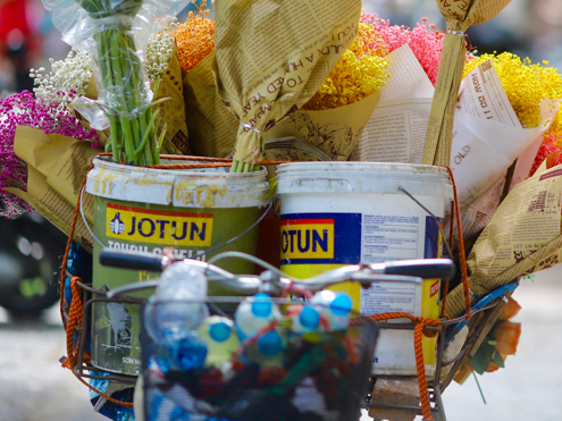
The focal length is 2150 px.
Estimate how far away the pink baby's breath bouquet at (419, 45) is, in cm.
511.7
